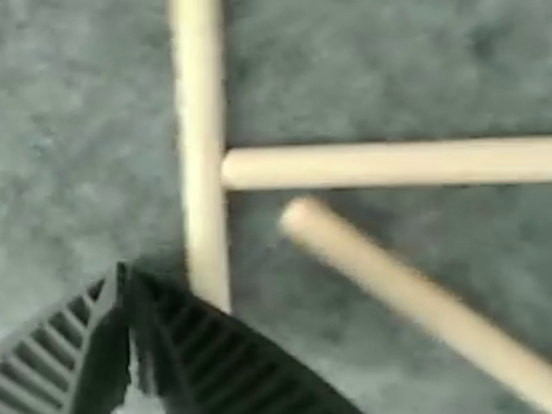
### depth from camera for pixel (395, 399)
Answer in centimeters. Return JSON.
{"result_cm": 12.0}

### Compute the depth of the loose chopstick at (195, 7) in camera coordinates. Answer in centimeters. Return JSON.
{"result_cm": 10.3}

### I'd like to know which is nearer the camera: pixel (178, 402) or pixel (297, 352). Return JSON.
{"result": "pixel (178, 402)"}

### Pixel (318, 26): less than 13 centimeters from camera? Return JSON.
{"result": true}

### What's the distance from my viewpoint to pixel (149, 207), in centimeters? Return JSON.
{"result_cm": 11.4}

### If I'm looking through this camera, how far away is pixel (213, 31), in centimeters? Return JSON.
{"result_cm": 10.5}

### distance pixel (318, 26) and the loose chopstick at (195, 7)
Answer in centimeters. Return JSON.
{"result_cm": 1.7}

